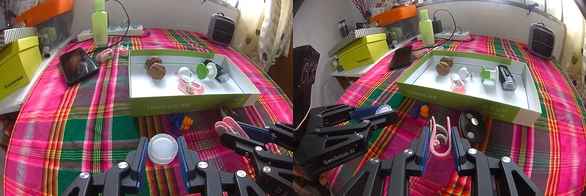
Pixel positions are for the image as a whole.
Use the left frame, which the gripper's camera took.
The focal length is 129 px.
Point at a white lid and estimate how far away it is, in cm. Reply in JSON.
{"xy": [163, 149], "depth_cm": 11.1}
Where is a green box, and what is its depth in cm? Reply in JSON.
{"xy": [191, 106], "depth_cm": 17.8}
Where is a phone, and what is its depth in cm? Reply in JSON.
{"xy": [77, 66], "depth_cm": 23.1}
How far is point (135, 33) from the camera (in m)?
0.40
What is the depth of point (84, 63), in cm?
24.0
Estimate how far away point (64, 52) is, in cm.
30.9
